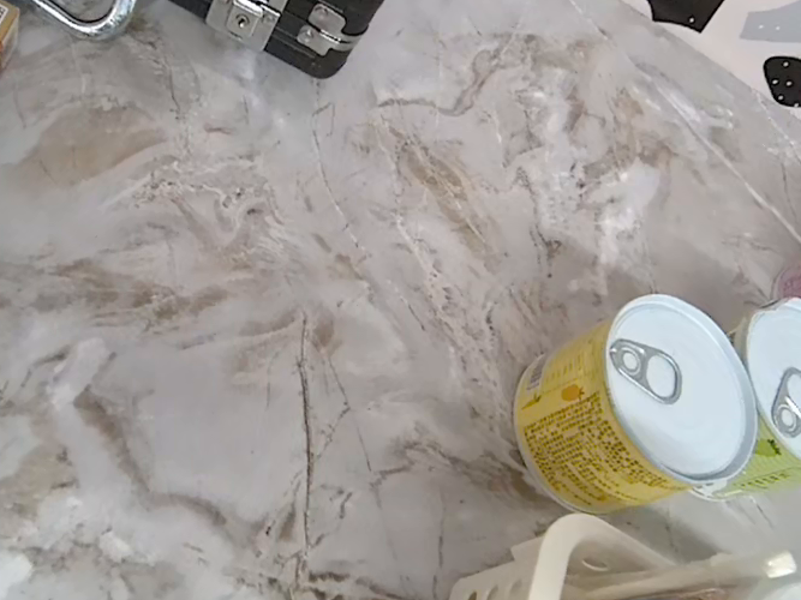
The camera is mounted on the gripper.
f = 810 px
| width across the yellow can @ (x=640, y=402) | 95 mm. |
